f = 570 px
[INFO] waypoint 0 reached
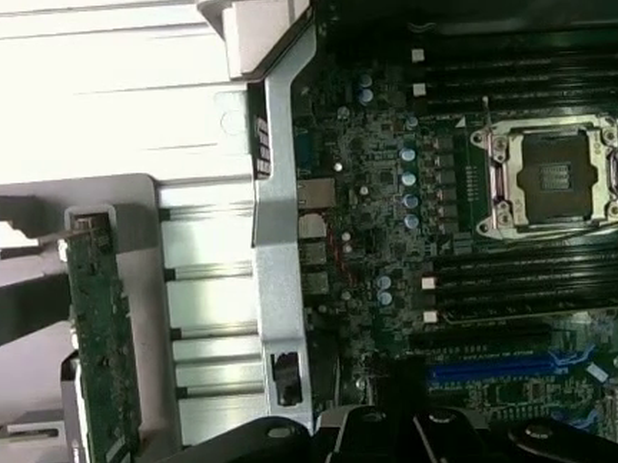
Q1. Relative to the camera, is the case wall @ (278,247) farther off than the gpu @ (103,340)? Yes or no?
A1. No

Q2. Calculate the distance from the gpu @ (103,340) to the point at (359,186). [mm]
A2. 171 mm

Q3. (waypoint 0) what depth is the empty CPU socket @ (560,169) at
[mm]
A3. 335 mm

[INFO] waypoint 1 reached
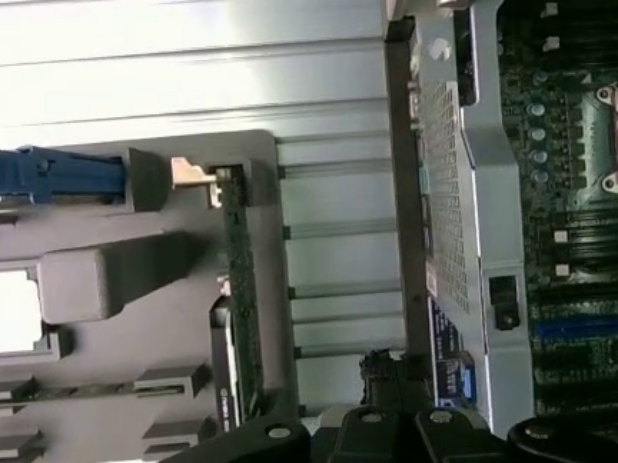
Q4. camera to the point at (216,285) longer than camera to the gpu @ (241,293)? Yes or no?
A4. Yes

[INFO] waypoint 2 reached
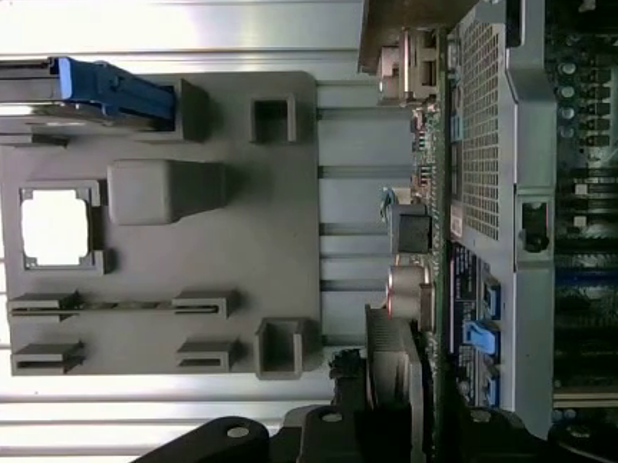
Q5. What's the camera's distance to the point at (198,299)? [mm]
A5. 376 mm

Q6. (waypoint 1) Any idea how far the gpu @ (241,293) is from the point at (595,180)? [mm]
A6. 225 mm

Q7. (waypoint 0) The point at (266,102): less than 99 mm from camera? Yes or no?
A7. No

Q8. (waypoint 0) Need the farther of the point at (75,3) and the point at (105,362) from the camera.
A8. The point at (75,3)

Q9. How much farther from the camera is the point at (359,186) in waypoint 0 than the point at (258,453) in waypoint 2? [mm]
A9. 246 mm

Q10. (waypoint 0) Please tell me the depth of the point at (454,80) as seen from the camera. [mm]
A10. 335 mm

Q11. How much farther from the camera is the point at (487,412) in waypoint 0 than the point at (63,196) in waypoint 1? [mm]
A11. 77 mm

